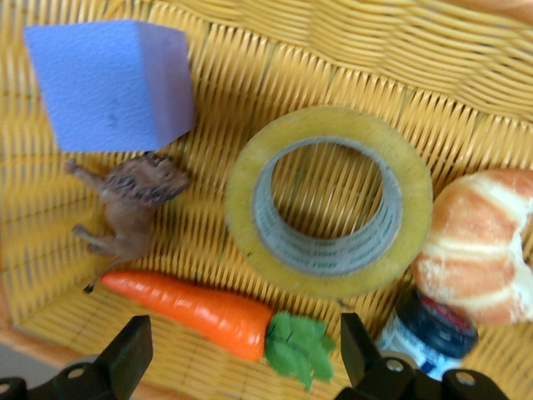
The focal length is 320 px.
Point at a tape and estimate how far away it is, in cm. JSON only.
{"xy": [348, 266], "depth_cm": 19.4}
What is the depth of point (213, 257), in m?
0.255
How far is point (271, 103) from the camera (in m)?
0.211
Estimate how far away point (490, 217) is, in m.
0.178
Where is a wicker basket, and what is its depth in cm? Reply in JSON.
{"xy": [441, 70], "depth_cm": 17.2}
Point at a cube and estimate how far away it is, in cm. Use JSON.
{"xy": [113, 78], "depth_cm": 15.8}
